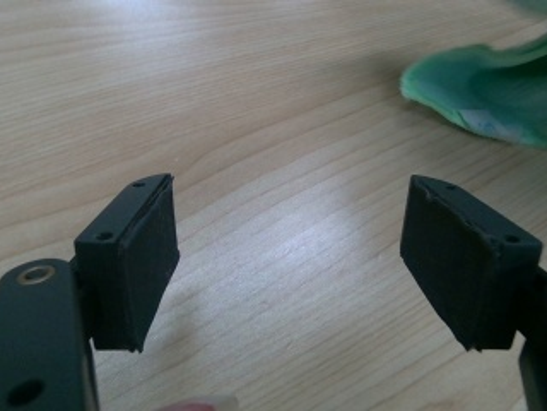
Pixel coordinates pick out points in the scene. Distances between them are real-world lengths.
(1) Kindly provide the distance between point column 288, row 31 and point column 105, row 242.
Solution: 0.182 m
(2) What distance separates point column 288, row 31 from the camera?
Solution: 0.210 m
(3) Guess how far point column 380, row 170 is from the lens.
Solution: 0.168 m
(4) Given 0.1 m, is point column 105, row 242 nearer the camera than that? Reply YES or NO.
Solution: YES
(5) Point column 19, row 149 — depth?
Solution: 0.149 m
(6) how far away is point column 19, row 149 from point column 380, row 170
Solution: 0.154 m
(7) Please determine how far apart point column 501, row 204 and point column 525, row 127 are.
Solution: 0.046 m
